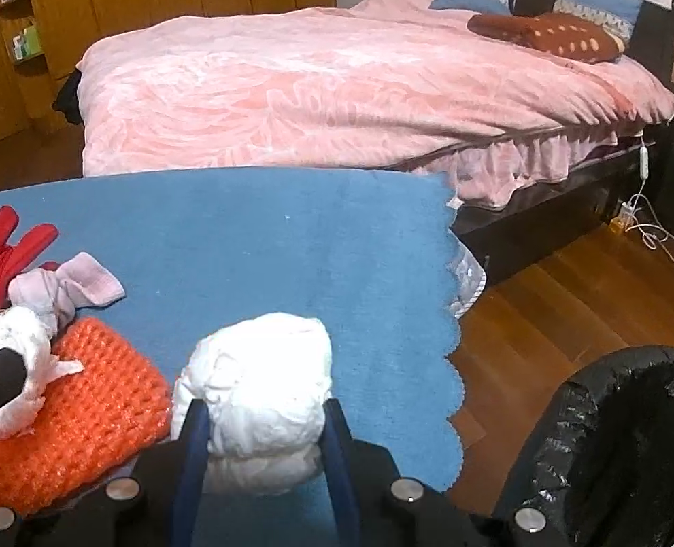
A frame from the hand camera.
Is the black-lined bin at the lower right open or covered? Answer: Open
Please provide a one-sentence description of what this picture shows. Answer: A gripper holds a crumpled white bundle above a blue surface bearing several soft items, with a bed and a wooden floor in the background.
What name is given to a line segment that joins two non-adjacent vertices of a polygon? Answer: Such a line segment is called a diagonal.
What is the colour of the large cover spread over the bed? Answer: Pink
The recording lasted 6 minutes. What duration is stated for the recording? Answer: 6 minutes
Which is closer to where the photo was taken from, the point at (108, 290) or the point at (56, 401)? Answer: The point at (56, 401).
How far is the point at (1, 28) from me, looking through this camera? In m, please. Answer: ~1.846 metres.
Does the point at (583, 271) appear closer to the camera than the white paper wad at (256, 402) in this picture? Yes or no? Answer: No.
